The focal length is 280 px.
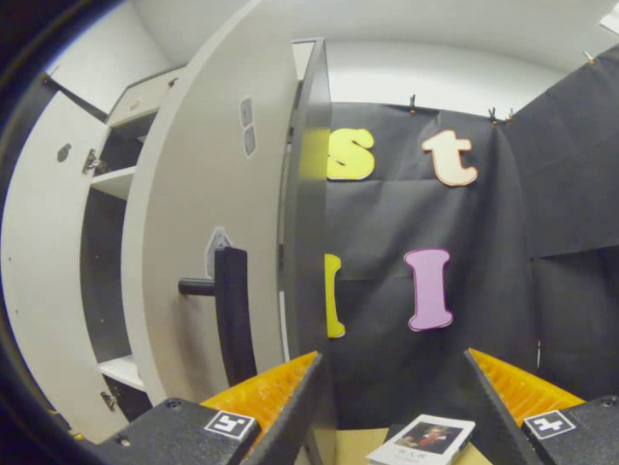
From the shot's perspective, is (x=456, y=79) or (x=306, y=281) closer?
(x=306, y=281)

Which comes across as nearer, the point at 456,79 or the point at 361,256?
the point at 361,256

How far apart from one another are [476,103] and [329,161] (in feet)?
2.60

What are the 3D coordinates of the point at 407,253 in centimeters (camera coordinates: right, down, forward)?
(31.3, 7.8, 83.6)

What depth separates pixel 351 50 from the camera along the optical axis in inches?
49.58

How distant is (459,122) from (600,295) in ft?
3.13

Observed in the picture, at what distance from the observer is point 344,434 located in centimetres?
65.7

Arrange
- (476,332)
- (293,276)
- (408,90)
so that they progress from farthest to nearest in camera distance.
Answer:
(408,90), (476,332), (293,276)

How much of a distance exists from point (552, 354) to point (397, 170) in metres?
0.97

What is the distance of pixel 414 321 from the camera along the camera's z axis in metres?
0.78

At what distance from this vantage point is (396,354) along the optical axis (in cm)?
77.3

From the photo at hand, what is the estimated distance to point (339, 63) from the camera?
122.0 centimetres

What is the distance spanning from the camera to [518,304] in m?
0.71

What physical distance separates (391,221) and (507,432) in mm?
860

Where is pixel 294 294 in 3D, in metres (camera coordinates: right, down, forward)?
(-0.021, 0.087, 0.340)

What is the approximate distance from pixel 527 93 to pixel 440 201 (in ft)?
3.55

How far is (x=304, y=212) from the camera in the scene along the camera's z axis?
42.1 centimetres

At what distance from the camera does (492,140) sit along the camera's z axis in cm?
88.9

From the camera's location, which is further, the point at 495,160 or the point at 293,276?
the point at 495,160

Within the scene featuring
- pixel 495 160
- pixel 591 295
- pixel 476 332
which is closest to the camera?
pixel 591 295

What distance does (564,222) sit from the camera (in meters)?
0.59

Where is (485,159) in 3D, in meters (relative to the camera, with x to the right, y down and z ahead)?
(0.654, -0.340, 0.865)

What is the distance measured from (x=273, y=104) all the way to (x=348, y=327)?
74.5 centimetres
